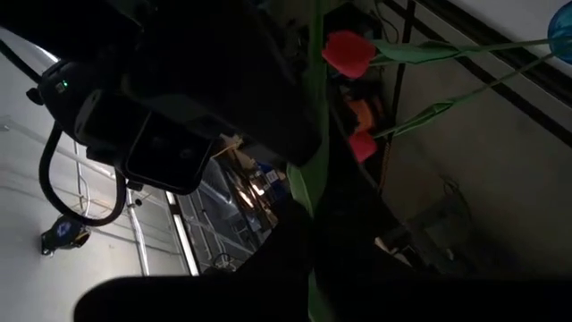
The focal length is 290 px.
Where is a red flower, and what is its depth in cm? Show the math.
Pixel: (349, 53)
Edges: (338, 70), (357, 35)
Size in the image = sqrt((357 - 338)^2 + (70 - 35)^2) = 40 px
Actual size: about 3.6 cm
Distance = focal length * actual size / size in the image = 290 * 3.6 / 40 = 26.1 cm
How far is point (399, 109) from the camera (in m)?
2.76
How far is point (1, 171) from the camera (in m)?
2.40
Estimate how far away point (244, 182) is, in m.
5.41
